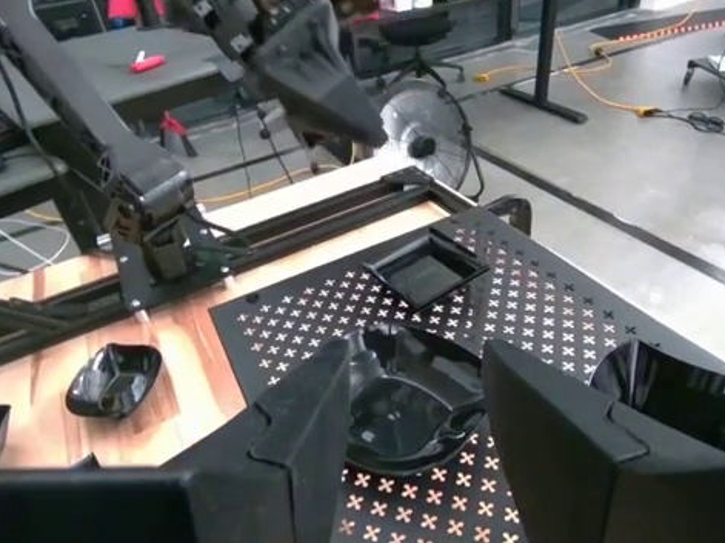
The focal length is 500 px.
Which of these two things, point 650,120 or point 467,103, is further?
point 467,103

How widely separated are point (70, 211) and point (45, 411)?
1.637 feet

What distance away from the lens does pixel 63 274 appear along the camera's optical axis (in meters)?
0.681

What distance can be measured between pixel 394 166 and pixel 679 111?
3.032m

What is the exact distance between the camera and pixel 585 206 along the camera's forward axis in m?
2.279

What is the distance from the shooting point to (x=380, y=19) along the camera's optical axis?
225.6cm

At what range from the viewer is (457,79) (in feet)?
12.847

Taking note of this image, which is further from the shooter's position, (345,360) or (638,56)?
(638,56)

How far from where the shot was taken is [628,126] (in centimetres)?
292.1

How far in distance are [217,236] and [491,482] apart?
0.542 m

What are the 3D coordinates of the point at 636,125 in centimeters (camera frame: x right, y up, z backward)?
(164.5, 87.7, -292.6)

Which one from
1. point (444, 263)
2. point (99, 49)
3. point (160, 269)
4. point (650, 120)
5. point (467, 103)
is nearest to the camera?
point (444, 263)

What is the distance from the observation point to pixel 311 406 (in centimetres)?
7.3

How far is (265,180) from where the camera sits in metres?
2.900

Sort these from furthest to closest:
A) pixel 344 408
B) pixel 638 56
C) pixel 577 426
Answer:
pixel 638 56 → pixel 344 408 → pixel 577 426

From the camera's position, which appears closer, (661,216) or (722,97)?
(661,216)

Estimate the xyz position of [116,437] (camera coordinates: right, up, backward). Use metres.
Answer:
(-0.223, -0.151, -0.456)

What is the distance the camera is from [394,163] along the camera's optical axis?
32.03 inches

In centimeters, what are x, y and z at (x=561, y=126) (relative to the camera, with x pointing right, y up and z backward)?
(122.7, 89.2, -303.1)

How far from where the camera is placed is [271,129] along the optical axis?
3.469m

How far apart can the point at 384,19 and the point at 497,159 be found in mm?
981

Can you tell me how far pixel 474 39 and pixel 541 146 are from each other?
2.086 meters

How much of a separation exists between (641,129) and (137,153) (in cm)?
307.6
